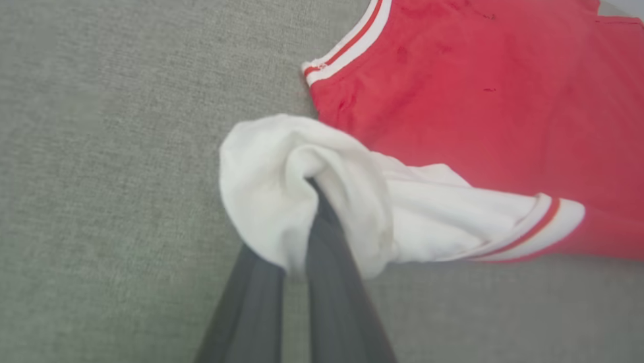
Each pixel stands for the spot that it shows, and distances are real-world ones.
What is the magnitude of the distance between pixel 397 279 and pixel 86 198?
0.474 ft

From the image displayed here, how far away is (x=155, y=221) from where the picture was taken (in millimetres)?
135

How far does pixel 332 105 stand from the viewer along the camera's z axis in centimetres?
17.3

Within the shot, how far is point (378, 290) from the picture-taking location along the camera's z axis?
0.159m

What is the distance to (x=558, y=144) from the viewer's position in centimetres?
22.3

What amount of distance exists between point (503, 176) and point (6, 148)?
25.1 cm

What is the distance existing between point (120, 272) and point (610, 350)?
0.258 meters

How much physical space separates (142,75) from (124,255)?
8.6cm

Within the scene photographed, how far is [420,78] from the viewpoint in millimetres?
202

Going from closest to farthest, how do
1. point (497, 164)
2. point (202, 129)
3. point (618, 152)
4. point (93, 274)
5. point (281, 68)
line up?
1. point (93, 274)
2. point (202, 129)
3. point (281, 68)
4. point (497, 164)
5. point (618, 152)

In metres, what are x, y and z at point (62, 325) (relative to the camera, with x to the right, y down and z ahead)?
(-0.096, 0.053, 0.117)

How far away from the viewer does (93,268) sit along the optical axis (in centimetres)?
12.4

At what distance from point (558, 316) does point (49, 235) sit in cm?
25.0

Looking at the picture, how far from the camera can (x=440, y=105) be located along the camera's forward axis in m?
0.200

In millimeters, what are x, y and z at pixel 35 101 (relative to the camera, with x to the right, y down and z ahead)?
(-130, -35, 135)

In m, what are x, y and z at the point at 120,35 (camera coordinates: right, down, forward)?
(-0.105, -0.076, 0.156)

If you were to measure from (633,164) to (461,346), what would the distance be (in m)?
0.207

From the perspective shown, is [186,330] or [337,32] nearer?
[186,330]

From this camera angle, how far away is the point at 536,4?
268mm

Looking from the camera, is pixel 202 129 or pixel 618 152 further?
pixel 618 152

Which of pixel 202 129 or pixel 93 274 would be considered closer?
pixel 93 274

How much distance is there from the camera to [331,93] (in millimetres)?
176

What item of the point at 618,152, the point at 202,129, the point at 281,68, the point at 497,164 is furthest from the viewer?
the point at 618,152
